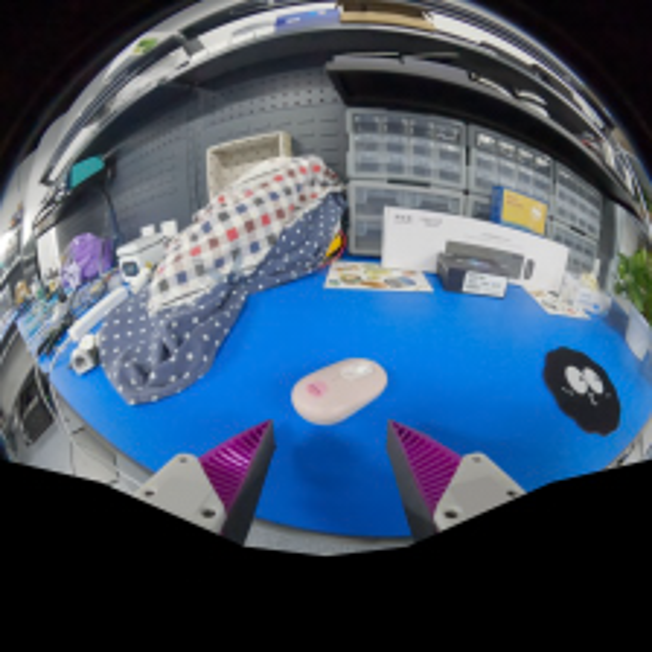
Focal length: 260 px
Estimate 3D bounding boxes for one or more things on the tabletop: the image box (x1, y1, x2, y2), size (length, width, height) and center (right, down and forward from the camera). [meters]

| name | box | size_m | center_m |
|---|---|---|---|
| pink computer mouse | [291, 358, 387, 425] | [0.095, 0.050, 0.030] | [0.015, 0.066, 0.243] |

